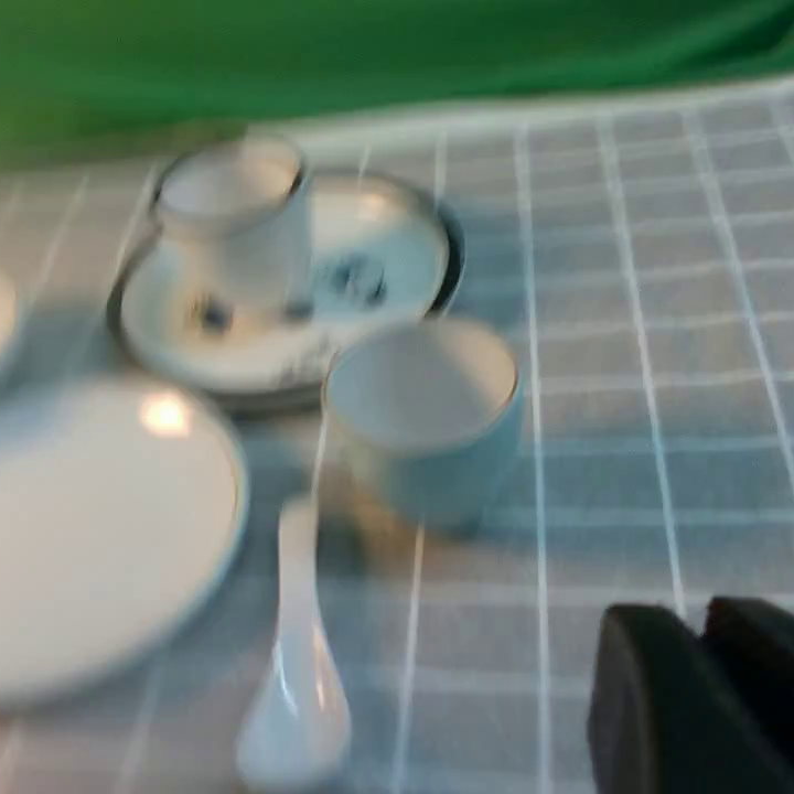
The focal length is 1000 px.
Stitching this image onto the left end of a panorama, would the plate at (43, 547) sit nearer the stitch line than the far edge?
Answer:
no
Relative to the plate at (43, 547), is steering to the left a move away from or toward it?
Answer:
toward
